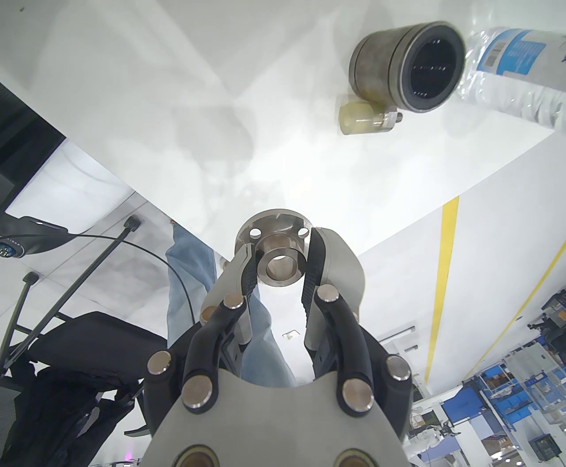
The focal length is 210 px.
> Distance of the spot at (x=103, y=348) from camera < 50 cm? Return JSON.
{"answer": false}
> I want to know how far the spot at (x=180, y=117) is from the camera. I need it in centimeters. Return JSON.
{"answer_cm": 18.4}
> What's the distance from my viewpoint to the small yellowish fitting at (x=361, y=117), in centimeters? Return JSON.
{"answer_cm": 19.5}
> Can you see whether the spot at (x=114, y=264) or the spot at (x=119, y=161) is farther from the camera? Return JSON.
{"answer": "spot at (x=114, y=264)"}
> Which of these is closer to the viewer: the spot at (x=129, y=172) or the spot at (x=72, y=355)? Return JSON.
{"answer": "spot at (x=129, y=172)"}
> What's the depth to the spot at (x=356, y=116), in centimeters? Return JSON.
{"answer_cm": 19.5}
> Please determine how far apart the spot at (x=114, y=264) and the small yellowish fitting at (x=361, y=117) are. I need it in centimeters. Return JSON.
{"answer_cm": 120.6}
